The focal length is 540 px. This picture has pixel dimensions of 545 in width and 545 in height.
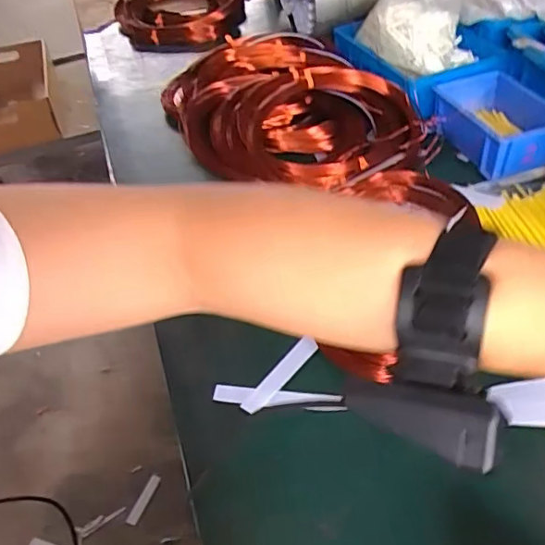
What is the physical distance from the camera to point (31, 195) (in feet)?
0.859

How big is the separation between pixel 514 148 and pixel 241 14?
64.6 cm

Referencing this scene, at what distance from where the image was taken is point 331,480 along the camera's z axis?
397mm

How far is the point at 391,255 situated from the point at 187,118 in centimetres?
56.6

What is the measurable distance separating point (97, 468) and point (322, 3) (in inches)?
42.27

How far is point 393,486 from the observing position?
390 millimetres

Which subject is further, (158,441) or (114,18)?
(158,441)

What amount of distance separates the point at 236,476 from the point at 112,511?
2.993 ft

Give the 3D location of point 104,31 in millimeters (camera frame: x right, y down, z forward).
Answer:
(-317, -452, 1038)

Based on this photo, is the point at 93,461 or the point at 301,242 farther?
the point at 93,461

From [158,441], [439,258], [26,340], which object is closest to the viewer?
[439,258]

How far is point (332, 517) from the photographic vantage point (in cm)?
37.9

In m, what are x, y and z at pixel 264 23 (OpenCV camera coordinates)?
(-0.016, -0.466, 1.037)

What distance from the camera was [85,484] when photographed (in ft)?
4.001

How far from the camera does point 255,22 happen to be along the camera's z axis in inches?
40.79

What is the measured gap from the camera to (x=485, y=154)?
0.593 meters

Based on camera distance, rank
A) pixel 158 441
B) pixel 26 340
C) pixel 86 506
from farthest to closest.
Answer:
pixel 158 441 → pixel 86 506 → pixel 26 340

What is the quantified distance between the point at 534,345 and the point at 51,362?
57.17 inches

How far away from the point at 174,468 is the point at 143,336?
0.368 m

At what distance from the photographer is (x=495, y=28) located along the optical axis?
71.3cm

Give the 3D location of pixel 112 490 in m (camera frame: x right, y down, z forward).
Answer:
(-0.361, 0.493, 1.207)

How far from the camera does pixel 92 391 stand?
1400 millimetres
